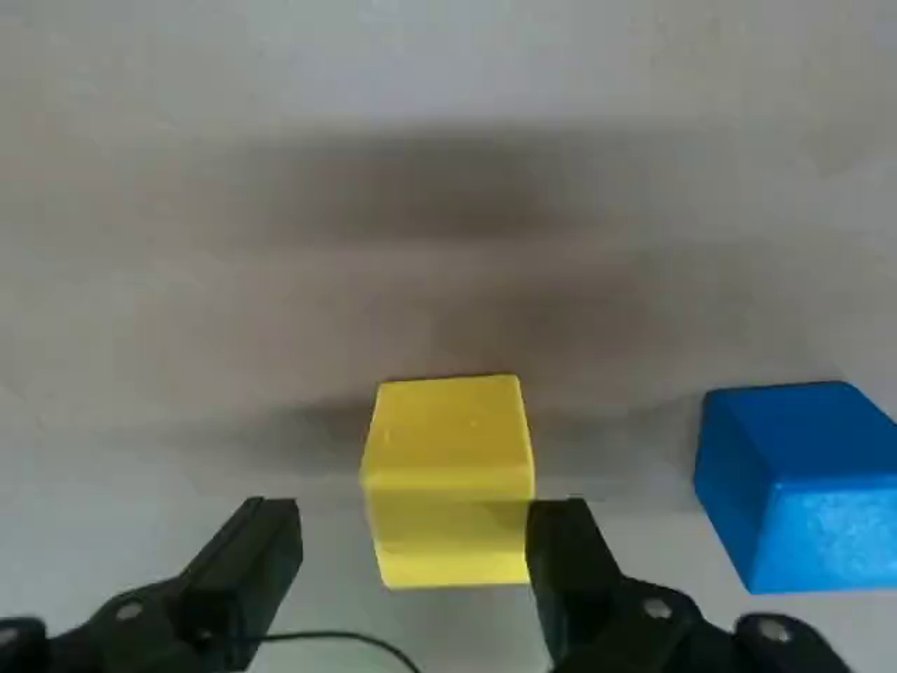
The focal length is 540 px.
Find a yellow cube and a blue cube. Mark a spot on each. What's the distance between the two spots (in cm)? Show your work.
Yellow cube: pixel (449, 470), depth ~ 14.7 cm
Blue cube: pixel (799, 478), depth ~ 15.1 cm
Gap in the image plane ~ 9.8 cm
Depth gap = 15.1 - 14.7 = 0.4 cm
Total distance = sqrt(gap in the image plane**2 + depth gap**2) = sqrt(9.8**2 + 0.4**2) = 9.8 cm
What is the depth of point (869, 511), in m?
0.151
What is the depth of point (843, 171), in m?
0.158
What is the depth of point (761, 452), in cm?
16.1
